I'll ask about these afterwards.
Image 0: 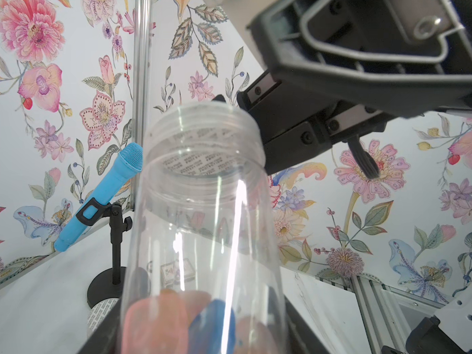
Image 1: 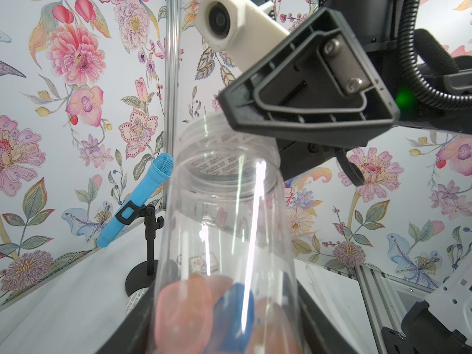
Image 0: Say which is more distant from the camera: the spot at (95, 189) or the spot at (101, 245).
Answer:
spot at (101, 245)
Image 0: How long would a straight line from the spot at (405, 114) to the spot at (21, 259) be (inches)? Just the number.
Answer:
27.4
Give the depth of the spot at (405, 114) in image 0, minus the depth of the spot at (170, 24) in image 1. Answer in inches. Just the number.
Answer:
-23.9
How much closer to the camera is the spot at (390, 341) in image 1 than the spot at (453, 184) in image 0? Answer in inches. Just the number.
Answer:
6.4
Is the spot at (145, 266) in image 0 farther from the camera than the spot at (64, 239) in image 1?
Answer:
no
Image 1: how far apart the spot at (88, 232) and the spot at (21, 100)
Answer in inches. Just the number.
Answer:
13.7
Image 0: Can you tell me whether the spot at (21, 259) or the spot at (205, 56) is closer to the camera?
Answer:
spot at (21, 259)
